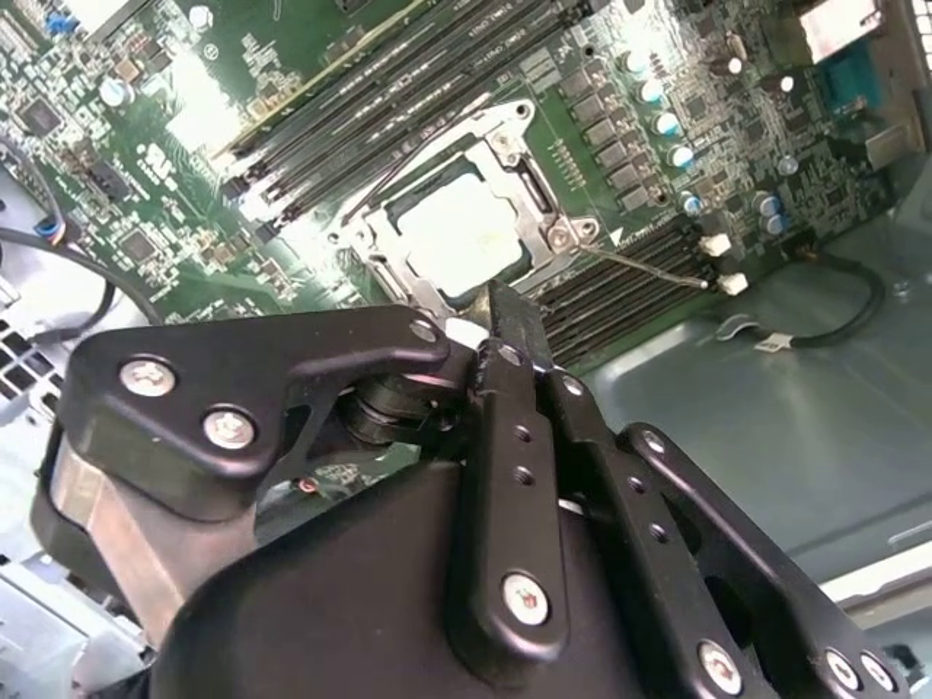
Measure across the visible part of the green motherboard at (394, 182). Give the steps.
Actual size ≈ 35.3 cm
Opposite edges: (53, 182), (886, 182)
Size in the image = 886 - 53 = 833 px
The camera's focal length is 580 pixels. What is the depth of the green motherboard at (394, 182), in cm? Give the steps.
Depth = focal length × actual size / size in the image = 580 × 35.3 / 833 = 24.6 cm
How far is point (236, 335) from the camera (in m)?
0.09
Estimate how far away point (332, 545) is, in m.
0.07
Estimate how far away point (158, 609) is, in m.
0.06
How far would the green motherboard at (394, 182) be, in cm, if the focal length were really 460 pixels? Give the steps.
Depth = focal length × actual size / size in the image = 460 × 35.3 / 833 = 19.5 cm
